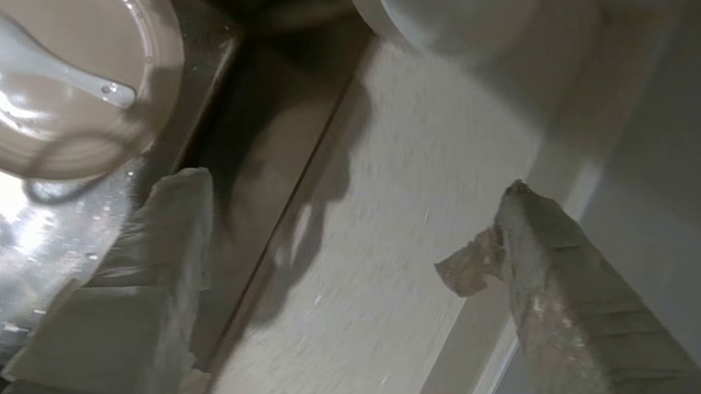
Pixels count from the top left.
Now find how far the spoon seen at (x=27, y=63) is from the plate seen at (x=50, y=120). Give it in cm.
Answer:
4.3
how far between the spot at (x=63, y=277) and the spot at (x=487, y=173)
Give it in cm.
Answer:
33.7
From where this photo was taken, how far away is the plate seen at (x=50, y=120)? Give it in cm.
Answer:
38.5
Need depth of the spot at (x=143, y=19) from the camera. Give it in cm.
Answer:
40.3
